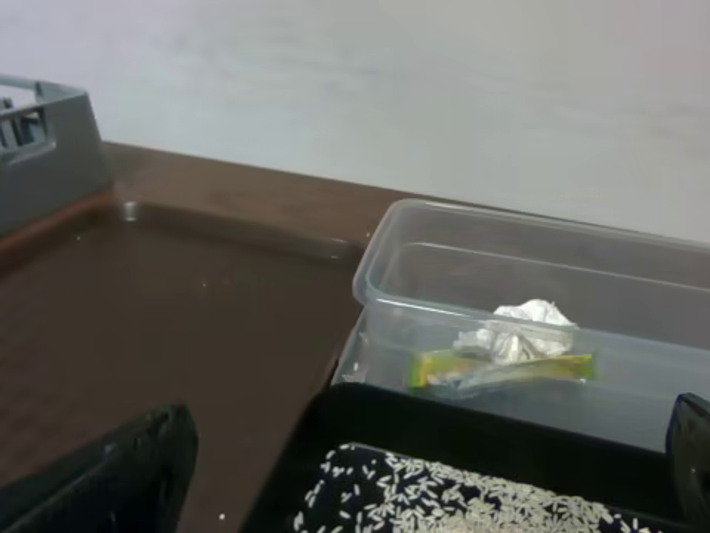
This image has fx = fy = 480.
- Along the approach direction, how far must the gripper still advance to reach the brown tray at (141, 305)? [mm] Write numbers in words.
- Two hundred forty-nine millimetres.
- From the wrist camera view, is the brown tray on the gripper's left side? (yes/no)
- Yes.
